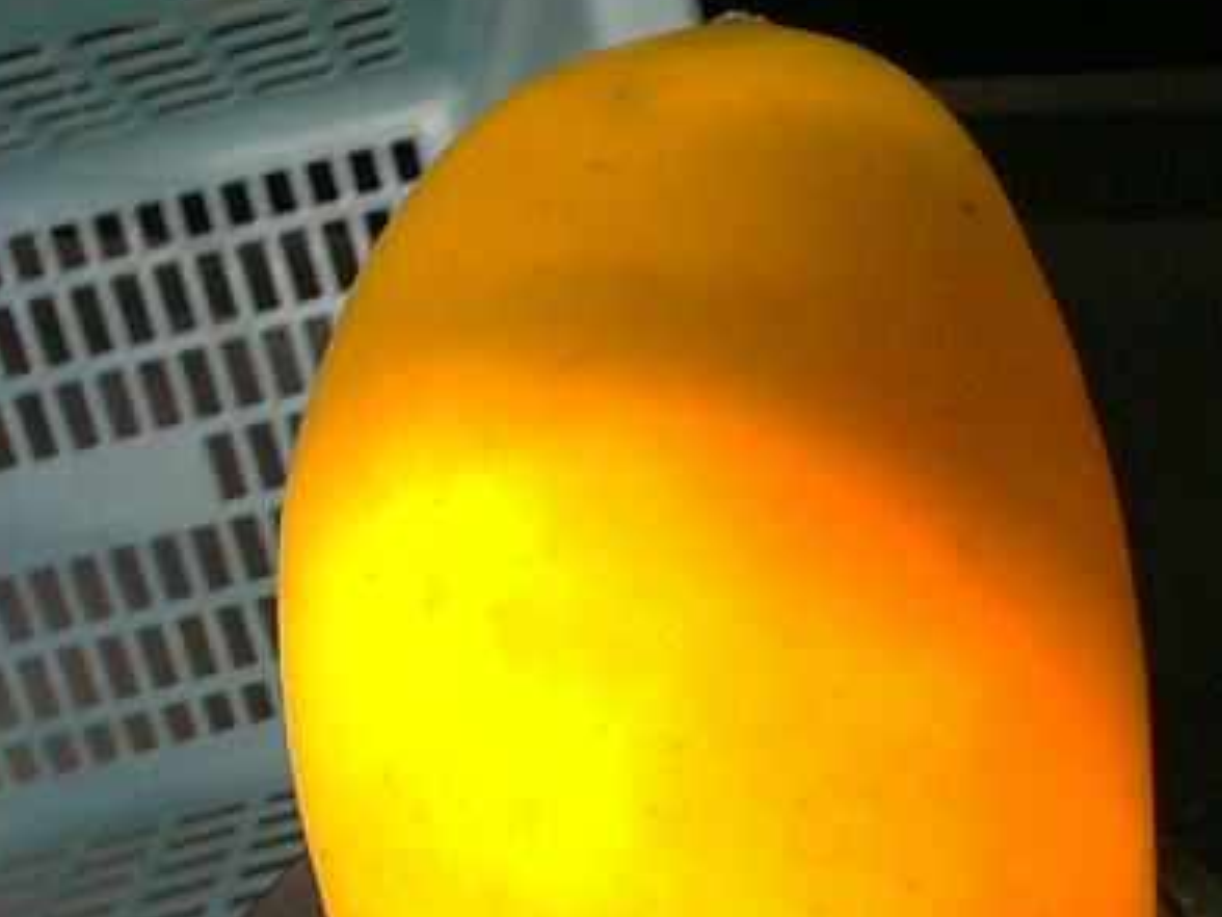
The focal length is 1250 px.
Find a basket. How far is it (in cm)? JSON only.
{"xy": [29, 113], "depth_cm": 33.9}
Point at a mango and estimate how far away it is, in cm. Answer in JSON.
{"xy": [715, 703], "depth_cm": 6.6}
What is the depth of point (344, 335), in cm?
7.9
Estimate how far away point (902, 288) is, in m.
0.071
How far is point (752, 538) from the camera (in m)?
0.066
